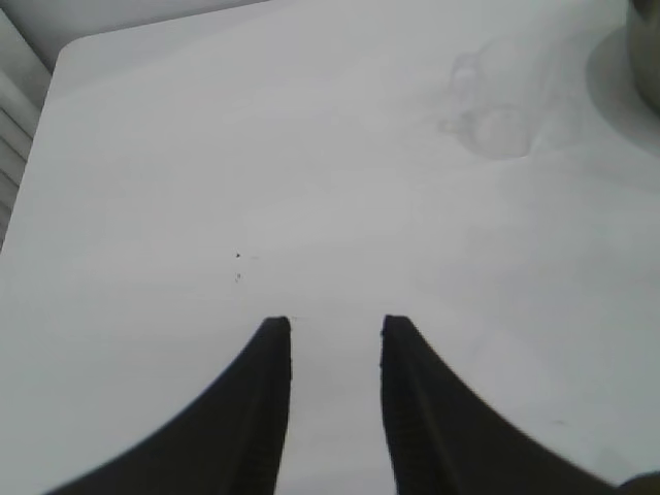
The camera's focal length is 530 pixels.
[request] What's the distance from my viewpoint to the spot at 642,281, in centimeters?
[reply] 35.3 centimeters.
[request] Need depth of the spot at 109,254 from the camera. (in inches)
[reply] 17.1 inches.
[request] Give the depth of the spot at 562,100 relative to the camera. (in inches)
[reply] 17.8 inches.
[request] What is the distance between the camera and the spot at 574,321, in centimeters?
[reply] 34.4 centimeters.
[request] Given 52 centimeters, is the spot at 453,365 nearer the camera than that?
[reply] Yes.
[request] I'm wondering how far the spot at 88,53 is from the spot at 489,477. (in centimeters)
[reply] 64.6 centimeters.
